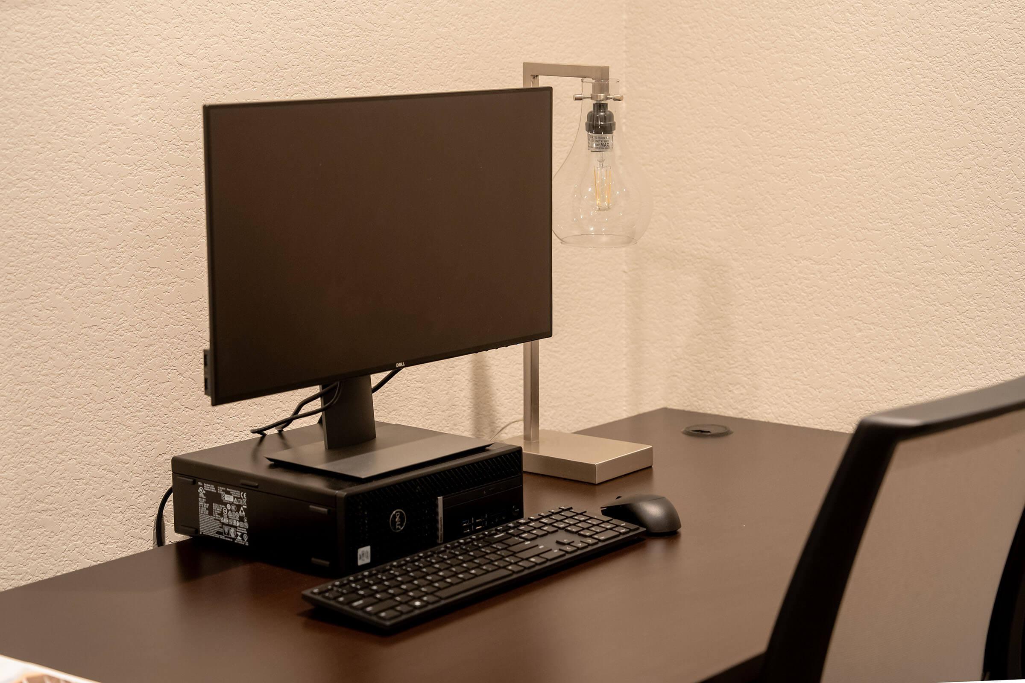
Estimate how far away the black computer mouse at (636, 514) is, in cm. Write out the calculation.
Edge pixels: (602, 514), (678, 514)
True size ≈ 9.9 cm
Size in pixels = 678 - 602 = 76 px
Focal length ≈ 2710 px
Depth = focal length × true size / size in pixels = 2710 × 9.9 / 76 = 353.0 cm
